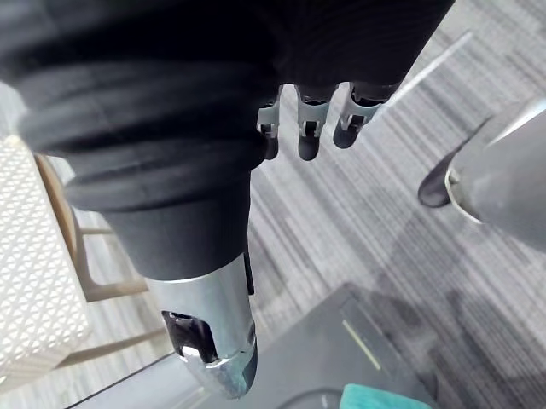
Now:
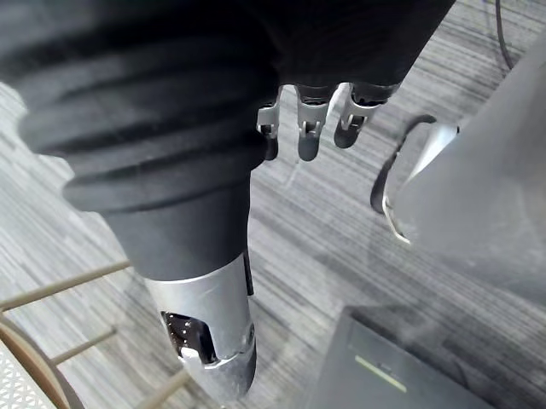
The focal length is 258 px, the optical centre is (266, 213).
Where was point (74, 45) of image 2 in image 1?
on the gripper
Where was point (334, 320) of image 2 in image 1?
[330, 291]
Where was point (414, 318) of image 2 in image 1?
[411, 317]
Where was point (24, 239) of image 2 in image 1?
hidden
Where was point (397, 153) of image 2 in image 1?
[466, 150]
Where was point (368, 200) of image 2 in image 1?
[415, 187]
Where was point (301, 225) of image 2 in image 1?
[337, 191]
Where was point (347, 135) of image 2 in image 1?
on the gripper
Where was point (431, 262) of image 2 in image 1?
[453, 269]
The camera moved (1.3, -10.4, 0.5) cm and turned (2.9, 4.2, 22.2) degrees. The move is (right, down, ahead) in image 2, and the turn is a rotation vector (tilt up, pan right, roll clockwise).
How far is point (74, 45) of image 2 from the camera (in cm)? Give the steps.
In image 1: it moves with the camera, so can't triangulate
Depth ~ 3.7 cm
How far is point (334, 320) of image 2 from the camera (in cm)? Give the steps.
In image 1: (330, 291)
Lens distortion: small
With the camera's turn undone = (330, 291) rotated by (-2.9, -4.2, -22.2) degrees = (338, 277)
Disparity in y = 277 - 320 = -43 px
Pixels from centre = 277 - 213 = 64 px
Depth = (focal length * move down - pixels from centre * move ahead) / disparity = (258 * (-10.4) - 64 * 0.5) / (-43) = (-2683.2 - 32) / (-43) = -2715.2 / (-43) = 63.1 cm
